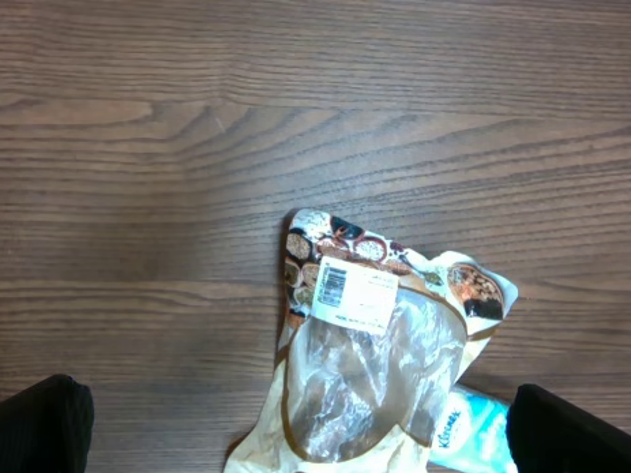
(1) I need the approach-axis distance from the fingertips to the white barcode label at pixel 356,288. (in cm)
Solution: 16
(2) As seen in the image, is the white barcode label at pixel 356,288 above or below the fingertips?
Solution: above
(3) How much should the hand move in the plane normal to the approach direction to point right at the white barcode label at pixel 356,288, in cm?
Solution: right 4, then down 7
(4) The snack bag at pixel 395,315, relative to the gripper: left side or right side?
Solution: right
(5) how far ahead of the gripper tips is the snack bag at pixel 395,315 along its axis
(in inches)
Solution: 6
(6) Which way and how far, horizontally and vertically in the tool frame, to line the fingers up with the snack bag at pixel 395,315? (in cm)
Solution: right 6, then down 9
